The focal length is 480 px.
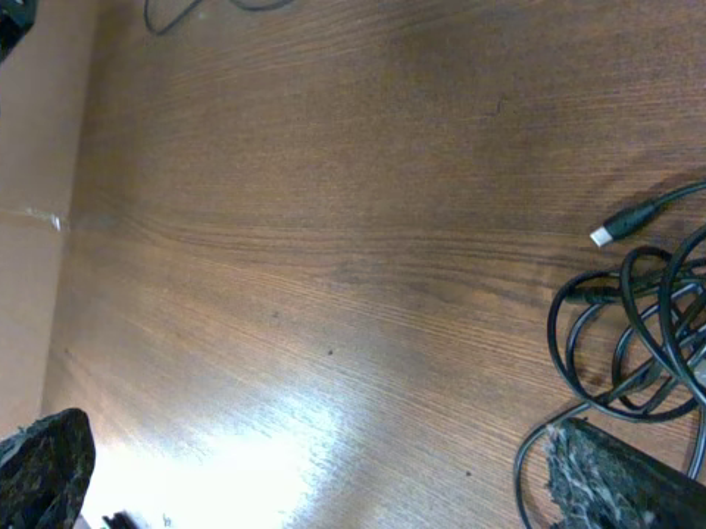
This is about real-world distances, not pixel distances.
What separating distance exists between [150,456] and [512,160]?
1.535 ft

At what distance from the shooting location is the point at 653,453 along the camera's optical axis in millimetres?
207

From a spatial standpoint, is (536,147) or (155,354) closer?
(536,147)

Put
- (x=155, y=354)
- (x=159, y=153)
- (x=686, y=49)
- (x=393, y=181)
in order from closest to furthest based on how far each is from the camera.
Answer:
(x=686, y=49) < (x=393, y=181) < (x=155, y=354) < (x=159, y=153)

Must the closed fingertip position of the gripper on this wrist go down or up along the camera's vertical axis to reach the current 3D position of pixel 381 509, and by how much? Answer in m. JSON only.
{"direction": "down", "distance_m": 0.117}

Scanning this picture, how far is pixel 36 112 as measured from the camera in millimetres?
731

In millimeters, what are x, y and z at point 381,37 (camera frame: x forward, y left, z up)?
(336, -20, 160)

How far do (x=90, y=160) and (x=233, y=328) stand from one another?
49.3 centimetres

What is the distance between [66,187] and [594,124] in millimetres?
806

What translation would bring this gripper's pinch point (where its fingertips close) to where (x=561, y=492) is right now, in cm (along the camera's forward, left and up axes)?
(-0.1, -4.5, -0.9)

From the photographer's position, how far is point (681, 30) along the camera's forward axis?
21.7 centimetres

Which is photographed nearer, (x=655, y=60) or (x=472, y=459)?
(x=655, y=60)

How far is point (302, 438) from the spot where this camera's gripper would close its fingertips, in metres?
0.273

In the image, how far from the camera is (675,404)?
0.669 feet

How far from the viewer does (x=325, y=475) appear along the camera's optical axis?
0.330 metres

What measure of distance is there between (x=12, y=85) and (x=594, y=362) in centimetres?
86.1

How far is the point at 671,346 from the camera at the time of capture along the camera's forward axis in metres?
0.163

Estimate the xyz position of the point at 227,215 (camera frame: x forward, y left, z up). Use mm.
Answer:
(448, 120, 47)

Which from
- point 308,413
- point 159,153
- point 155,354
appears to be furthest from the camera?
point 159,153

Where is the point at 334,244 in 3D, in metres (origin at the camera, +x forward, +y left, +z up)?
(0.347, 0.014, 0.014)

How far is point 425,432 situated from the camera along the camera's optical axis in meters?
0.281

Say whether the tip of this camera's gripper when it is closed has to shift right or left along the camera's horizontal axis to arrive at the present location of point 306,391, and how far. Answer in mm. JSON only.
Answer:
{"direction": "left", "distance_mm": 29}

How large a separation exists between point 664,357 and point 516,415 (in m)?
0.099

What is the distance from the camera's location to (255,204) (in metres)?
0.418

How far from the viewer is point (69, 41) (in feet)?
2.474

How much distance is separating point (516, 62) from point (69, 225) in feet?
2.482
